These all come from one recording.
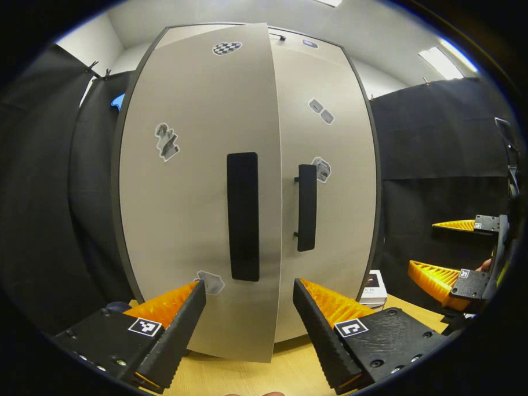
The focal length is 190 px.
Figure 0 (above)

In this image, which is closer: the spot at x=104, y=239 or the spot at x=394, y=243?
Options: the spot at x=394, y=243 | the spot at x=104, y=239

the spot at x=104, y=239

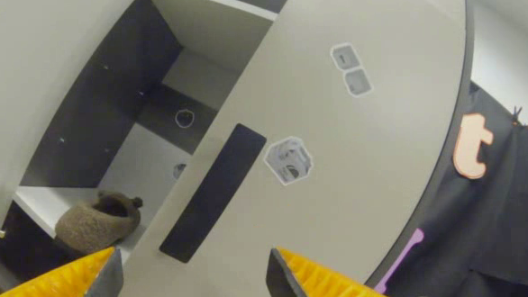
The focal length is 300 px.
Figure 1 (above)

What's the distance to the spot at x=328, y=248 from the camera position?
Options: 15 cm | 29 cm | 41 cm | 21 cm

29 cm

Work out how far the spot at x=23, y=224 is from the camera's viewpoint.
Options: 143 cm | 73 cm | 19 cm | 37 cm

37 cm

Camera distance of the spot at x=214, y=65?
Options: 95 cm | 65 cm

65 cm

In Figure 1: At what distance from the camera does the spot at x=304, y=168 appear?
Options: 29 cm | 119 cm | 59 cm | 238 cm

29 cm

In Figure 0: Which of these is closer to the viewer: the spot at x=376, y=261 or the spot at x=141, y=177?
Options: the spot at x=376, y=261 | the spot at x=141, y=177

the spot at x=141, y=177

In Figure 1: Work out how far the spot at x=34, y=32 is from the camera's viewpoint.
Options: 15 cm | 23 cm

23 cm

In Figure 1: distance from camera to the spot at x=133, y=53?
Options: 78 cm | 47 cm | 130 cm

47 cm

